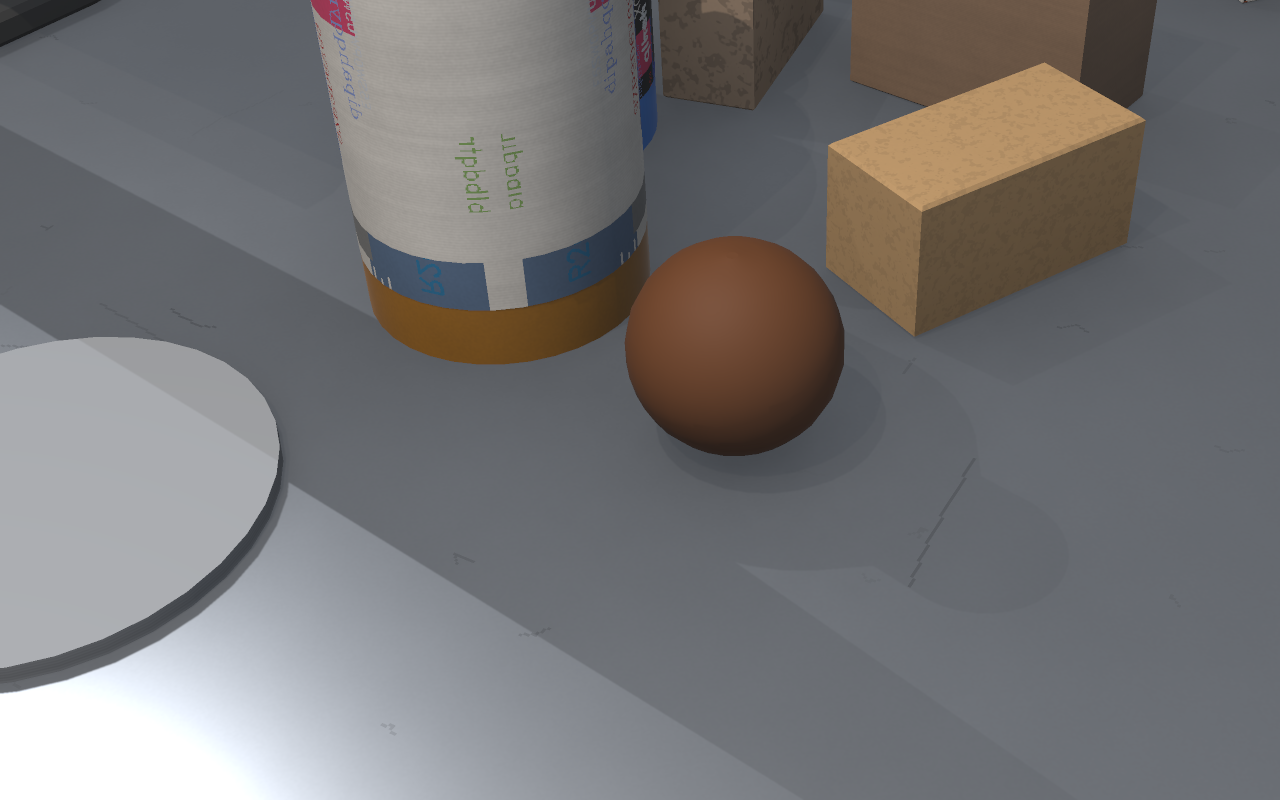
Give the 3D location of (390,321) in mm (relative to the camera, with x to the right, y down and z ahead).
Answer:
(-56, -18, 375)

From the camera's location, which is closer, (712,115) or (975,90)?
(975,90)

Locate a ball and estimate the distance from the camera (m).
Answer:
(734,346), 0.311 m

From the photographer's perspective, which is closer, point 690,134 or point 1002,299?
point 1002,299

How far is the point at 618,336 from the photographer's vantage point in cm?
37.4

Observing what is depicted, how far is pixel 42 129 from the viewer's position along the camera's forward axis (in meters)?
0.462

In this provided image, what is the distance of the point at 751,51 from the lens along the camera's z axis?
43.6cm

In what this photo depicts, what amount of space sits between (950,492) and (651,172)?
0.138 meters

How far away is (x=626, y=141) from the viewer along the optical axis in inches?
13.97

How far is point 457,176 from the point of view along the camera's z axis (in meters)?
0.338

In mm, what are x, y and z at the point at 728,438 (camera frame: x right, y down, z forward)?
(17, 7, 321)

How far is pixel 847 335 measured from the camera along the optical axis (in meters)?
0.369

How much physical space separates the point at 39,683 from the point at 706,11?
238mm

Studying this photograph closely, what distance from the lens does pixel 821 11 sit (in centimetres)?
48.7

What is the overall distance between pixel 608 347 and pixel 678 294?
2.24 inches

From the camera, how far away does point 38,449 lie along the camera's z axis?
1.143 feet

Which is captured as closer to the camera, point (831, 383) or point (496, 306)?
point (831, 383)

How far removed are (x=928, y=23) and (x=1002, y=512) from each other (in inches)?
6.26
